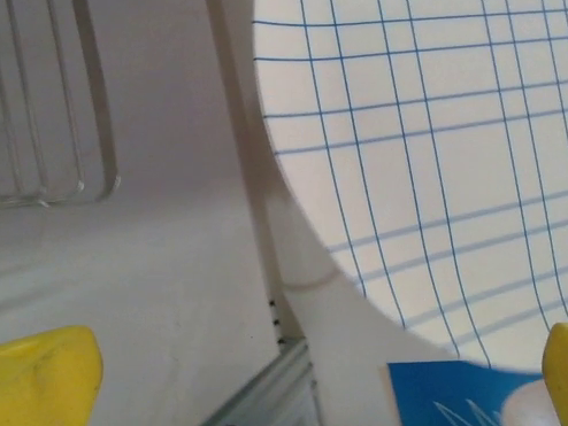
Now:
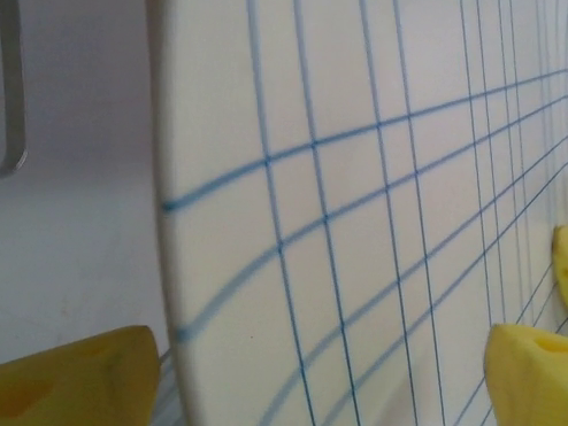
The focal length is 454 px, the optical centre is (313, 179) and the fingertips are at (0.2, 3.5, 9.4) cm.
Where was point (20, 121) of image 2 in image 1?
[106, 148]
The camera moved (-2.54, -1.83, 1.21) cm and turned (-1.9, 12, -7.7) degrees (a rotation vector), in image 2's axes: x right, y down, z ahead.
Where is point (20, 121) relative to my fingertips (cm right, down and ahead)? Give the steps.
In image 1: (106, 148)
Lens distortion: small, but there's too little parallax to triangulate reliably
Depth by eye: about 25.8 cm
Right of the camera: about -16.9 cm
Down from the camera: about -3.4 cm
From the fingertips = (right, down, depth) - fingertips = (-16.9, -3.4, 25.8) - (0.2, 3.5, 9.4) = (-17.1, -6.9, 16.4) cm
Would closing now pinch that exact spot? no
